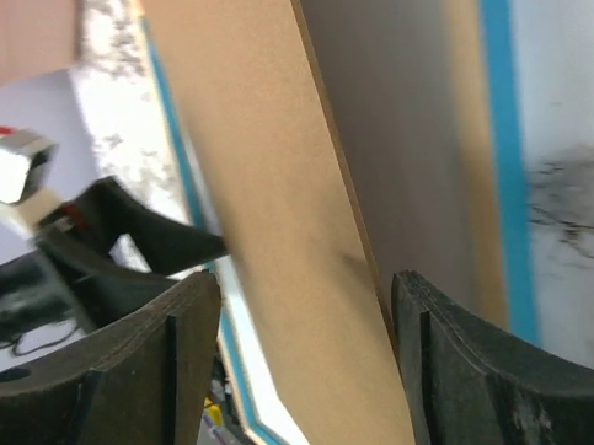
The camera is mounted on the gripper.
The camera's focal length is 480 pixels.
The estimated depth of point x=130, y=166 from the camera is 63.3 cm.
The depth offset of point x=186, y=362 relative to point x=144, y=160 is -45.9 cm.
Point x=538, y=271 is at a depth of 19.4 cm.
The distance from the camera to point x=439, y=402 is 9.6 cm.
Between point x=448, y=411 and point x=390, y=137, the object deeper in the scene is point x=390, y=137.
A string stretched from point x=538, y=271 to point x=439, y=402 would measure 12.2 cm.
